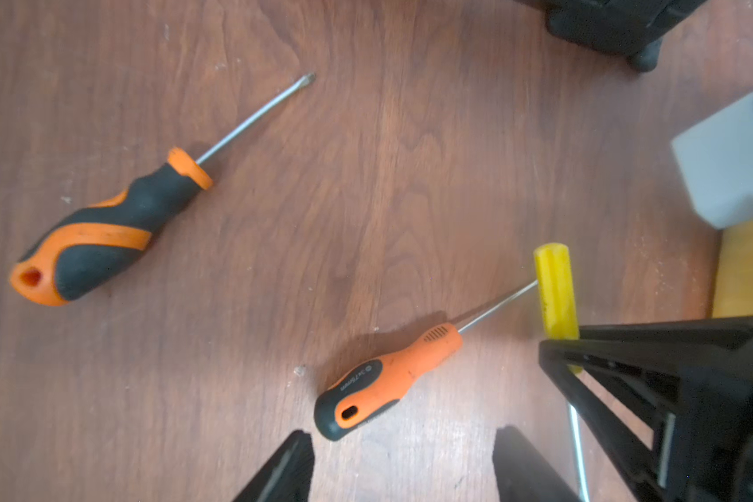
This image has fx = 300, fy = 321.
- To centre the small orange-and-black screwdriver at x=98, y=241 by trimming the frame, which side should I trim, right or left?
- right
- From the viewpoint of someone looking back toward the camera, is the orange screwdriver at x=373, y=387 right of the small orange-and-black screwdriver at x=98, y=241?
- no
